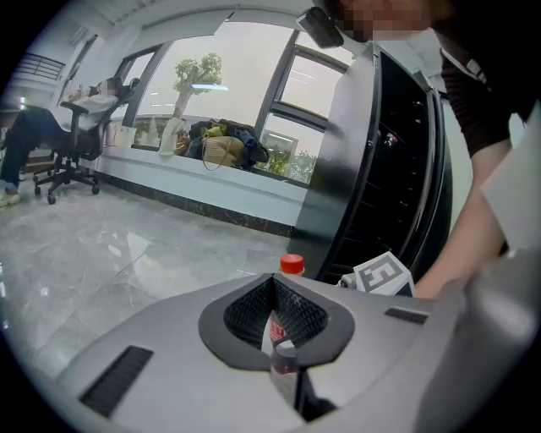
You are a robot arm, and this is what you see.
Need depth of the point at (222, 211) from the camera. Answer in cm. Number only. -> 87.7
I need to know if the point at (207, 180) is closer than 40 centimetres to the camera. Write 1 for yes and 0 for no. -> 0
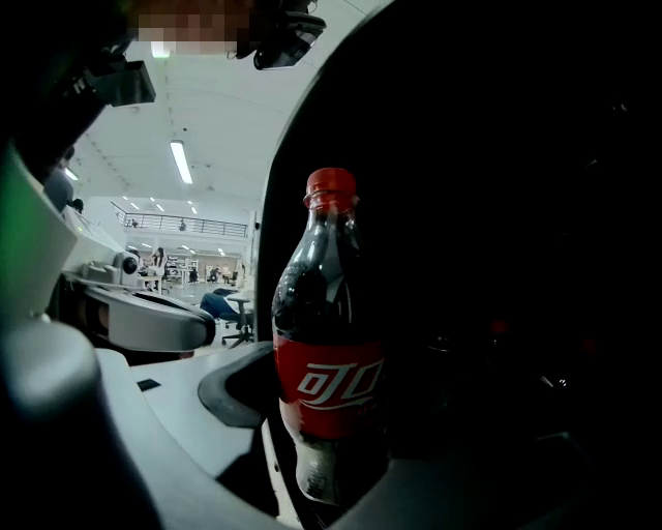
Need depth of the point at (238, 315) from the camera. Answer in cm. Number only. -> 152.8
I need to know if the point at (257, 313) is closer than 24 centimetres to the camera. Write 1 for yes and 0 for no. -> 1
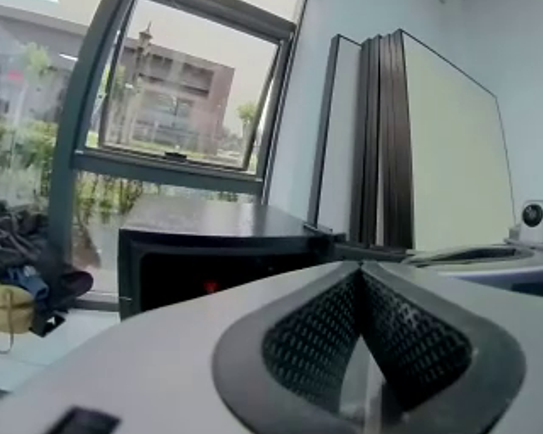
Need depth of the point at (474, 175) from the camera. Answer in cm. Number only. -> 82.5
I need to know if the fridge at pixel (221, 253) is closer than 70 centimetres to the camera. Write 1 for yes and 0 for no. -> 1
